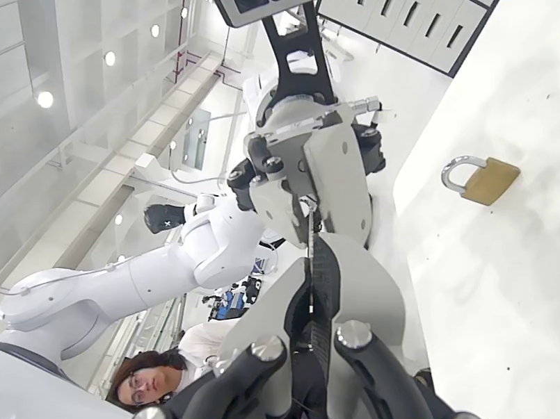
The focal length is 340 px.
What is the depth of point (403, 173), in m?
0.549
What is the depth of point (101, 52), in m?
4.145
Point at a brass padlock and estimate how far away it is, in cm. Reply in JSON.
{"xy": [494, 176], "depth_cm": 29.7}
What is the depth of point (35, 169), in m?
3.820
